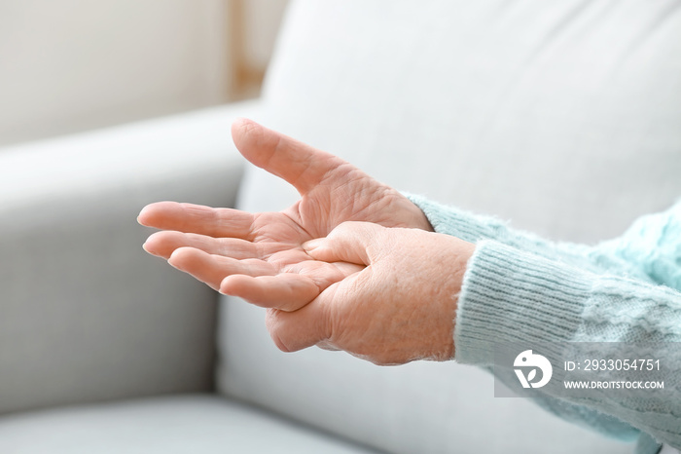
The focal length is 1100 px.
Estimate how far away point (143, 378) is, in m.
0.923
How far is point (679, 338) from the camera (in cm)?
61.9
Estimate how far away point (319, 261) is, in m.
0.664
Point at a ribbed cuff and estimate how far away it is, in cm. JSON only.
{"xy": [516, 302], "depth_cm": 62.6}
